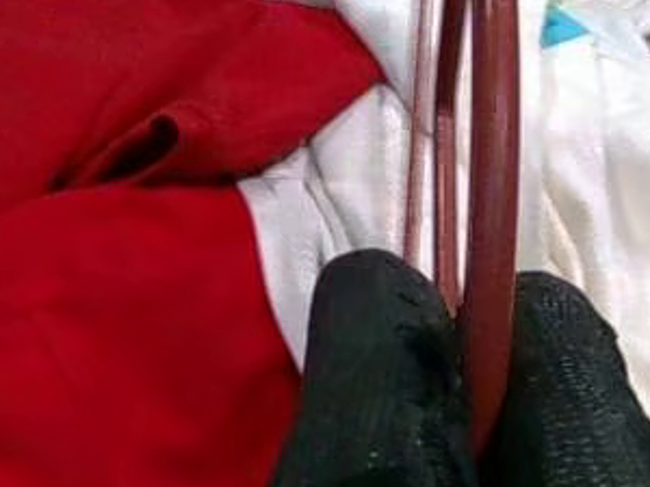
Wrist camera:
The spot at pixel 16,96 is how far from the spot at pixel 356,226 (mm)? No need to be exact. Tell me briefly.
The distance is about 128 millimeters.

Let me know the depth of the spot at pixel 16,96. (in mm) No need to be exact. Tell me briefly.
The camera is 294 millimeters from the spot at pixel 16,96.

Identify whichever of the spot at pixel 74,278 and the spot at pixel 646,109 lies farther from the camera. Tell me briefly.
The spot at pixel 646,109 is farther.

